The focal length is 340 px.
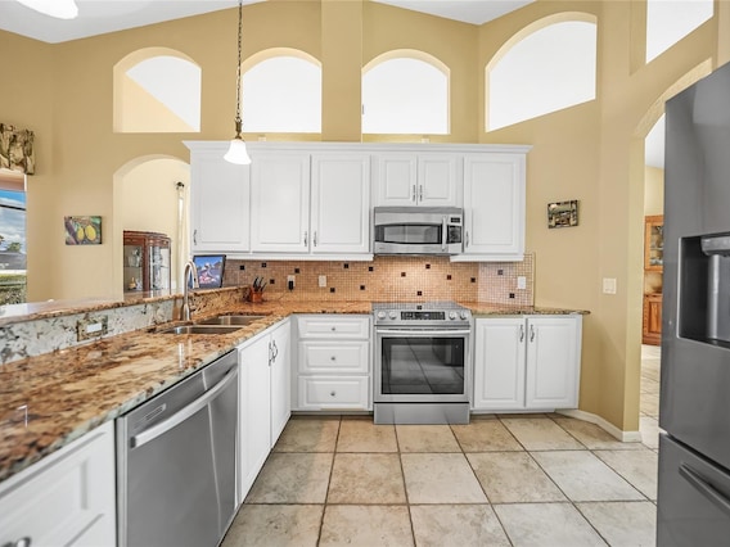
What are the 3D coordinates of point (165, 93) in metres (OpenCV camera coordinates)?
(-2.94, -2.65, 5.01)

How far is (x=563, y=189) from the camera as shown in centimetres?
291

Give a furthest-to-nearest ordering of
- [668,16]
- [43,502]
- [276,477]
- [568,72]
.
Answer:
[568,72]
[668,16]
[276,477]
[43,502]

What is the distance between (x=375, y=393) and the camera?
2749 mm

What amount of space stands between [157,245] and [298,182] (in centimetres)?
275

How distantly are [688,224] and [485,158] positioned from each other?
2.24 metres

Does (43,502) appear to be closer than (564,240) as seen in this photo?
Yes

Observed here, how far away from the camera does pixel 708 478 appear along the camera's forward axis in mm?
964

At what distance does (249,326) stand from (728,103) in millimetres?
2103

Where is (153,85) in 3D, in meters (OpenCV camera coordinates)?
(-2.95, -2.63, 4.76)

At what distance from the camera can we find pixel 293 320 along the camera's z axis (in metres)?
2.78

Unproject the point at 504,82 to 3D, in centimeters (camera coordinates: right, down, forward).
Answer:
(145, -198, 350)

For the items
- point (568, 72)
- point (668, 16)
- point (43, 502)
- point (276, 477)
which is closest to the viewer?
point (43, 502)

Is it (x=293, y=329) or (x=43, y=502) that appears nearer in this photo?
(x=43, y=502)

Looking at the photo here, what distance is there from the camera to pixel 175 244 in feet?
21.1

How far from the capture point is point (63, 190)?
3.53m

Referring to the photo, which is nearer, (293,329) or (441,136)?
(293,329)

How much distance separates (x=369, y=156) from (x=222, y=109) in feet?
5.41

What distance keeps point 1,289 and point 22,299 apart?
10.8 inches

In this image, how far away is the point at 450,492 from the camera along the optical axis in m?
1.92

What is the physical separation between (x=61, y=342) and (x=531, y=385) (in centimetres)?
305

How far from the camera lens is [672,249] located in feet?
3.56

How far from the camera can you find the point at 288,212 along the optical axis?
3.09m
